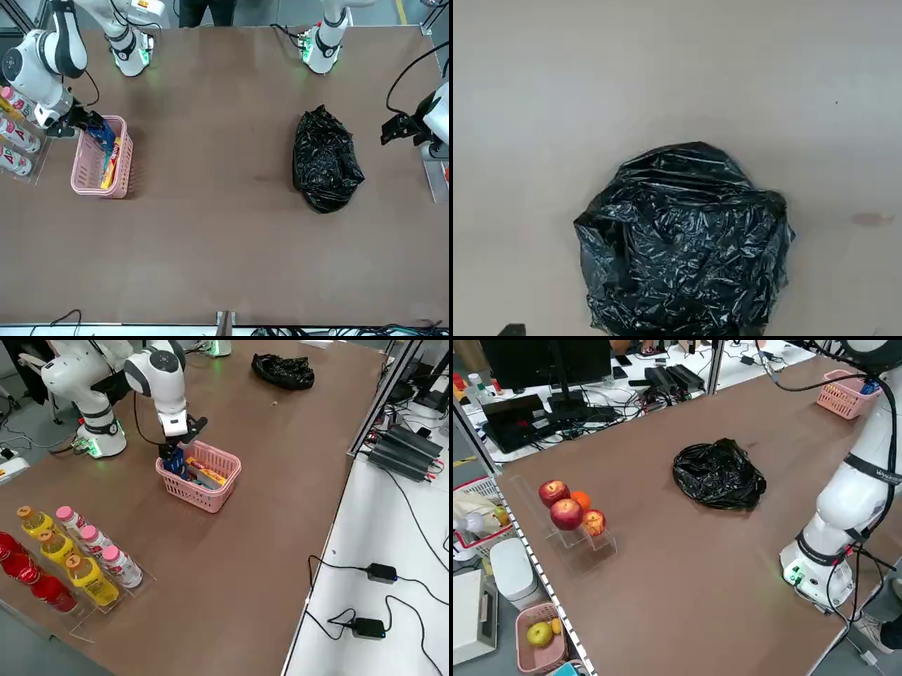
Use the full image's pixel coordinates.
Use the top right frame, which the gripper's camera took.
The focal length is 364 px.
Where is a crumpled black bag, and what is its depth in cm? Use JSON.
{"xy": [685, 256], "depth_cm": 59.4}
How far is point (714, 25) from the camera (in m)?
0.53
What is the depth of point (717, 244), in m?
0.58
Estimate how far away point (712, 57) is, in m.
0.54
